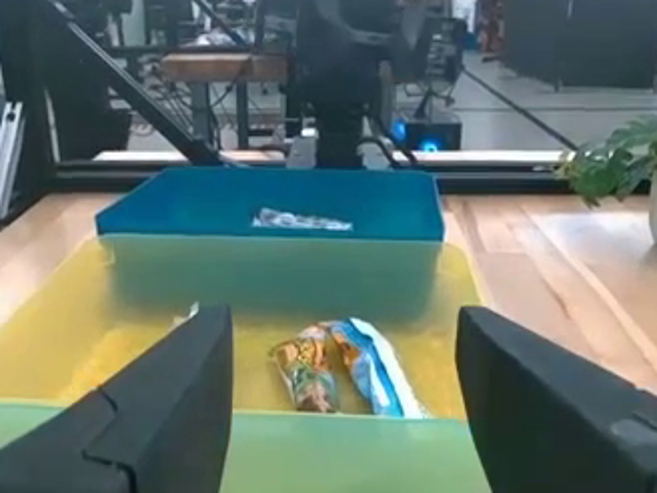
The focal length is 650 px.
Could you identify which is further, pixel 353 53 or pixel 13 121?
pixel 13 121

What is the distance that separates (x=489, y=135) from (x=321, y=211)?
341.4 cm

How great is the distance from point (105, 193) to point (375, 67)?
382 mm

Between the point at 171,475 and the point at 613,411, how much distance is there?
4.7cm

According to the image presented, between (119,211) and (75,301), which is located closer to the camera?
(75,301)

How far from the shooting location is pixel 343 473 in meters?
0.274

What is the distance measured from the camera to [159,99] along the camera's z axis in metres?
0.742

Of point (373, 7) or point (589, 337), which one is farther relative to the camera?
point (373, 7)

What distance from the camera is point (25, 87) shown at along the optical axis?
71.6cm

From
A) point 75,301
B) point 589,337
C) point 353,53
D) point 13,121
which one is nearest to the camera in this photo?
point 75,301

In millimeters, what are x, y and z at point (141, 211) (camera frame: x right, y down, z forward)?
(-160, -30, 545)

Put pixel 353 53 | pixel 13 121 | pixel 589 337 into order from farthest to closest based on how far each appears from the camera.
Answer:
pixel 13 121 → pixel 353 53 → pixel 589 337

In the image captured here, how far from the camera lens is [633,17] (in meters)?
4.783

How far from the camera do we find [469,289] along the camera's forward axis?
0.403 metres

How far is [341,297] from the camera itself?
17.57 inches

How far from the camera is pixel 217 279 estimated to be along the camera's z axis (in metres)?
0.446

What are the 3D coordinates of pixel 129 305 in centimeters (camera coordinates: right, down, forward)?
(-14.3, 4.2, 45.7)

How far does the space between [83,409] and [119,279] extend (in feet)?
1.320

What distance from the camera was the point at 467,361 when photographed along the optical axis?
10.4cm

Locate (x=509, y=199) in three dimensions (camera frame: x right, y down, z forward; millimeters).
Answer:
(203, -53, 741)

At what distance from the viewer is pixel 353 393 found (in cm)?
39.0

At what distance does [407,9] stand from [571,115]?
4001mm
